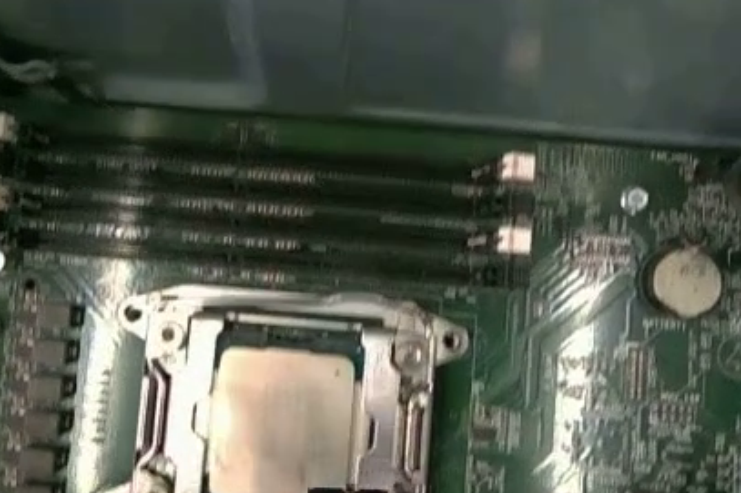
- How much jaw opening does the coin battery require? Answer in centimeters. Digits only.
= 2.1
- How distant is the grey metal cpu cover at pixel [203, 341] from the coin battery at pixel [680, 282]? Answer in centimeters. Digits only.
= 13.8
